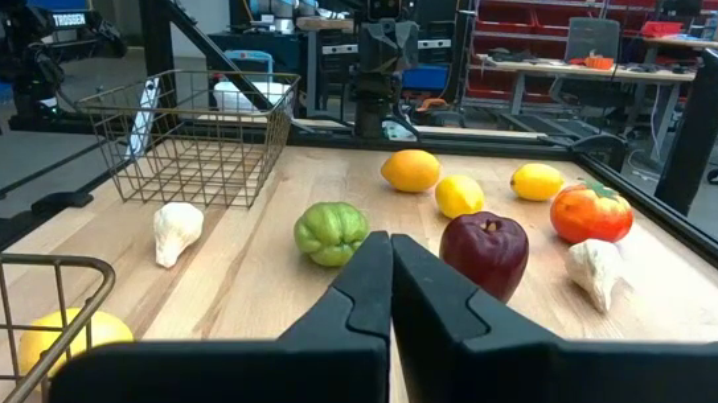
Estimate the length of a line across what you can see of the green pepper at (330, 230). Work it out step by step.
True size ≈ 6.4 cm
Opposite edges: (309, 257), (351, 205)
Size in the image = √((351 − 309)² + (257 − 205)²) = 67 px
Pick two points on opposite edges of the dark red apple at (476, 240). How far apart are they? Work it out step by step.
True size ≈ 6.6 cm
Opposite edges: (450, 223), (523, 271)
Size in the image = √((523 − 450)² + (271 − 223)²) = 87 px
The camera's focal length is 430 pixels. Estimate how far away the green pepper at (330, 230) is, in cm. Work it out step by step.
Distance = focal length × true size / size in the image = 430 × 6.4 / 67 = 41.1 cm
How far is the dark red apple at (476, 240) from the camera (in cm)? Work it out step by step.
Distance = focal length × true size / size in the image = 430 × 6.6 / 87 = 32.6 cm
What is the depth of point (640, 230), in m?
0.525
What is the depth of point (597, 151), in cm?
75.6
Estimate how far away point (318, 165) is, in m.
0.682
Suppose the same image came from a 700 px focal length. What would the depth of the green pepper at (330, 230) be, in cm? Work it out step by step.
Distance = focal length × true size / size in the image = 700 × 6.4 / 67 = 66.9 cm
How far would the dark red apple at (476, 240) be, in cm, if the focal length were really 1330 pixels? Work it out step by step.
Distance = focal length × true size / size in the image = 1330 × 6.6 / 87 = 100.9 cm
